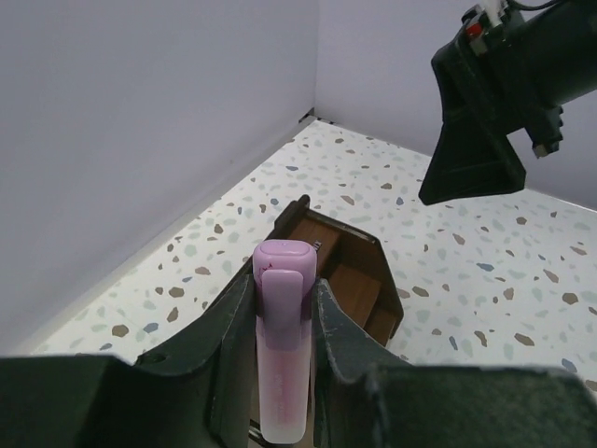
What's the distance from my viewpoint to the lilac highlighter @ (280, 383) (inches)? I'd say 6.2 in.
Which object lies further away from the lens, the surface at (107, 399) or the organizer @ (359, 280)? The organizer @ (359, 280) is the more distant one.
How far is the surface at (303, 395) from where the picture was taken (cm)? 16.7 cm or so.
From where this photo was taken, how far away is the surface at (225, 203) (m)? The depth is 0.543 m.
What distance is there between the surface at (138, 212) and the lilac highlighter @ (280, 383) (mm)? It comes to 386 mm.
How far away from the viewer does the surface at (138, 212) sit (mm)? It's about 473 mm away.
